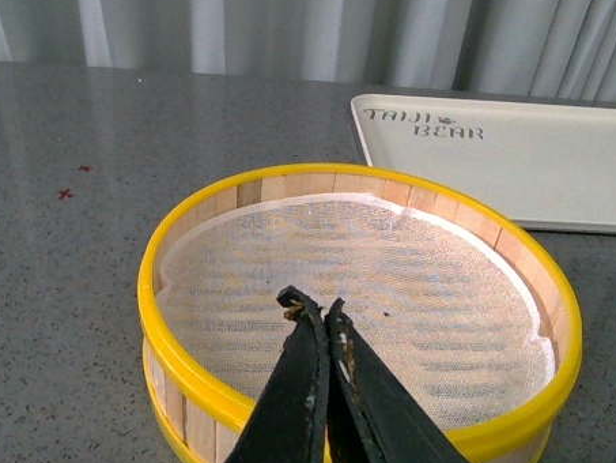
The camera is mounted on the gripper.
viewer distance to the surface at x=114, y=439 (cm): 25.7
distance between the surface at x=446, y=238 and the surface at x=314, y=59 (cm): 44.6
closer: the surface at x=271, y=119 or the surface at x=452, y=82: surface at x=271, y=119
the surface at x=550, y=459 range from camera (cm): 27.8
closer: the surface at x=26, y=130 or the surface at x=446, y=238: surface at x=446, y=238
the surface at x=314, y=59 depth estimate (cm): 72.7
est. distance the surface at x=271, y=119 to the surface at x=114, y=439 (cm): 42.6
